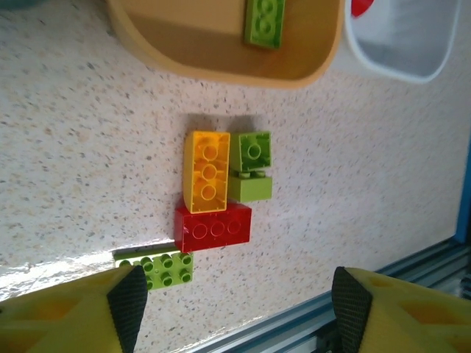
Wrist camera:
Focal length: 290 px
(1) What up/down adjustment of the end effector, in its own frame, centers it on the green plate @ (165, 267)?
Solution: 9.7 cm down
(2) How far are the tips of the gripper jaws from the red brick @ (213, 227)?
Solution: 14.6 cm
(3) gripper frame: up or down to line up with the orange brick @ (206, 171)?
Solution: down
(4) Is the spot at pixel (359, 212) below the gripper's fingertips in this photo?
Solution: no
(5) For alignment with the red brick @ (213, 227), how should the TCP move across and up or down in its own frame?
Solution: 2.2 cm left / 7.3 cm down
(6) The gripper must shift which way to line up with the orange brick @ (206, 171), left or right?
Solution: left
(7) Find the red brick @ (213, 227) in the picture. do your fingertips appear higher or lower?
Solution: lower
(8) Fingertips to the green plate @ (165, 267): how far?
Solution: 15.4 cm
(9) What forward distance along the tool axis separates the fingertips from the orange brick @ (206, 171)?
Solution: 13.6 cm
